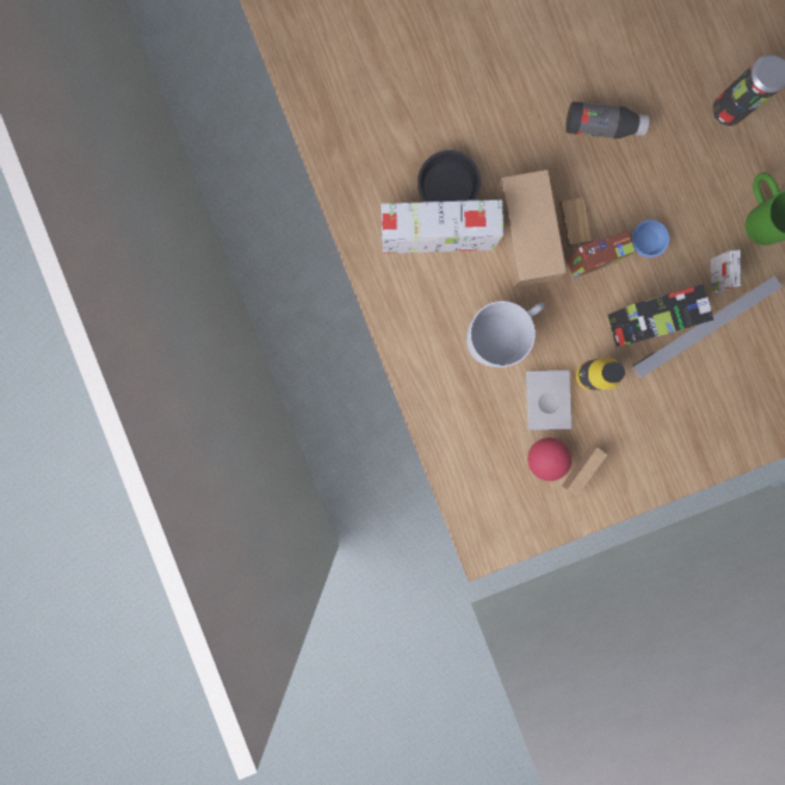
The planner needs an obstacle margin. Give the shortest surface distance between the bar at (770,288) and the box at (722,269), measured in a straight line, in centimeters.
2.2 centimetres
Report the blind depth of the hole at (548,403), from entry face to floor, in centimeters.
1.1 centimetres
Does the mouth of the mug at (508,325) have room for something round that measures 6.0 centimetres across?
yep
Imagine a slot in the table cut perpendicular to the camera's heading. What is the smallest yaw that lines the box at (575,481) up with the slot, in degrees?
54°
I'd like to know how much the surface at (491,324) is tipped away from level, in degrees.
0°
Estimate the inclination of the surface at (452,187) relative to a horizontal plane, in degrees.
0°
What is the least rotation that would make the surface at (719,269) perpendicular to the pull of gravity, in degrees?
90°
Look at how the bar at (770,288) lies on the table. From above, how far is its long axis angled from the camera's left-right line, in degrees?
33°
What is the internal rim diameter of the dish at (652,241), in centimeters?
5.1 centimetres
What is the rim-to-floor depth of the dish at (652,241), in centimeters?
1.6 centimetres
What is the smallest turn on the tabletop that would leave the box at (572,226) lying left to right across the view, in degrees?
80°
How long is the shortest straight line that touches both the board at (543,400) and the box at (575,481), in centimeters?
4.2 centimetres
